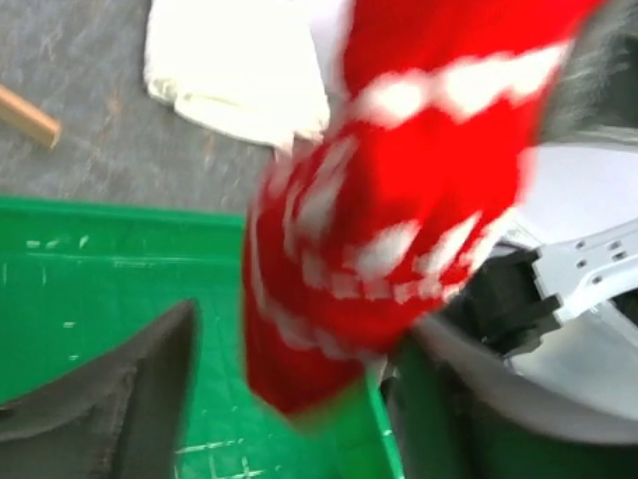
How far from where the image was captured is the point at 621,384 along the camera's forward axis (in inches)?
30.66

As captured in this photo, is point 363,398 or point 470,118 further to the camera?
point 363,398

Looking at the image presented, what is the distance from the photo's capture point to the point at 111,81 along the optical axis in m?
0.546

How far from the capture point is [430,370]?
0.330 ft

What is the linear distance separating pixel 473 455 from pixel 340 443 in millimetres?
413

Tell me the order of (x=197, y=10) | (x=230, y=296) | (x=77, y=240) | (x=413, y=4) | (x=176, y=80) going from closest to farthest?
(x=413, y=4)
(x=77, y=240)
(x=230, y=296)
(x=176, y=80)
(x=197, y=10)

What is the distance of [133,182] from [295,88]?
9.21 inches

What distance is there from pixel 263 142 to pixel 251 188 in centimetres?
6.8

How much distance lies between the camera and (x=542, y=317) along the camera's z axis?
481mm

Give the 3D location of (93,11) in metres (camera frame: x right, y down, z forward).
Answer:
(-0.244, -0.245, 0.580)

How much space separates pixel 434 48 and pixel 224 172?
509 millimetres

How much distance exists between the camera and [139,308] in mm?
435

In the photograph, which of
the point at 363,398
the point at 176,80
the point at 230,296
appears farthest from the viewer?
the point at 176,80

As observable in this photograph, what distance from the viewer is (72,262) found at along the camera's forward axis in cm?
42.3

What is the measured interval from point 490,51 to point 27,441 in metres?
0.074

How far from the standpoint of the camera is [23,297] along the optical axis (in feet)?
1.279

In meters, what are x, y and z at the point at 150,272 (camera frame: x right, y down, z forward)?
(-0.142, 0.028, 0.457)

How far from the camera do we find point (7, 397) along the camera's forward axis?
353mm

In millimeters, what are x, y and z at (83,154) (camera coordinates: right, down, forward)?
(-212, -76, 484)

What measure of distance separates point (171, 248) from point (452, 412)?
399 mm

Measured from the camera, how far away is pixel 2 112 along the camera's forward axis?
1.476ft

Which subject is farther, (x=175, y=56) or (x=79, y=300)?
(x=175, y=56)

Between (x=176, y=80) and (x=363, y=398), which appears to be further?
(x=176, y=80)
